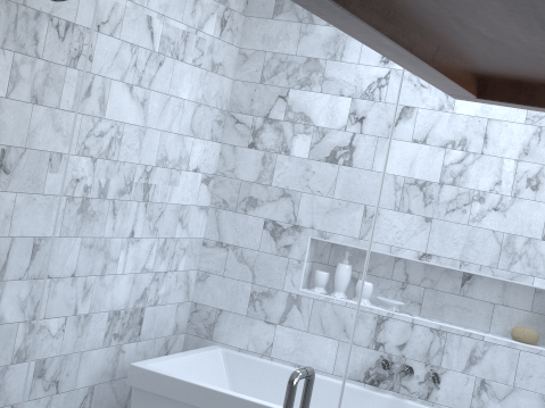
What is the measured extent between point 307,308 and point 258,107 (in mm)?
1553

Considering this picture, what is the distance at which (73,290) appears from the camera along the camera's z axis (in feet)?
18.7

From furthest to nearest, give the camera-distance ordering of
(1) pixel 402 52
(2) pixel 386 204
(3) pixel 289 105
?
(3) pixel 289 105 → (2) pixel 386 204 → (1) pixel 402 52

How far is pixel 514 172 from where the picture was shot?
6582 mm

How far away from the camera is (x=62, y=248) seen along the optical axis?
18.8 ft

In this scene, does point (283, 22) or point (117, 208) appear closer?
point (117, 208)

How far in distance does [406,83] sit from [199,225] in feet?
5.66

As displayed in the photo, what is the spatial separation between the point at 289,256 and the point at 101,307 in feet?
4.22

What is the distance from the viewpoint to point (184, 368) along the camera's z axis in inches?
230

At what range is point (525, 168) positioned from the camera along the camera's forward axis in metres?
6.59

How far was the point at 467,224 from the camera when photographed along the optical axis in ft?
21.1

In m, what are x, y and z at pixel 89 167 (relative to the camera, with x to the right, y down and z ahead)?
(-1.10, -0.22, 6.02)

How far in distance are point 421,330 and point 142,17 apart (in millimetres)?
2722

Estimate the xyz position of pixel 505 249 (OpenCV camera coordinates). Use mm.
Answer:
(1439, 278, 6345)

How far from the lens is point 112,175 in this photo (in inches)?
241

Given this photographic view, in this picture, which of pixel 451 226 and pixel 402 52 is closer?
pixel 402 52

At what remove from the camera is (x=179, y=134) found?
261 inches

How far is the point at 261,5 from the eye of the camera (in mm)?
7414

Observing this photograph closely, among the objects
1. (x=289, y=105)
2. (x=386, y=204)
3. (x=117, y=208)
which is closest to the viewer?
(x=117, y=208)

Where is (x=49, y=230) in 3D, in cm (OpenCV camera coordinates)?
(-127, 15, 571)

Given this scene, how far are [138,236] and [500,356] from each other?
2265 millimetres

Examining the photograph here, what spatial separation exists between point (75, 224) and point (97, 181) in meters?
0.34

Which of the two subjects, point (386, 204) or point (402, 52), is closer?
point (402, 52)
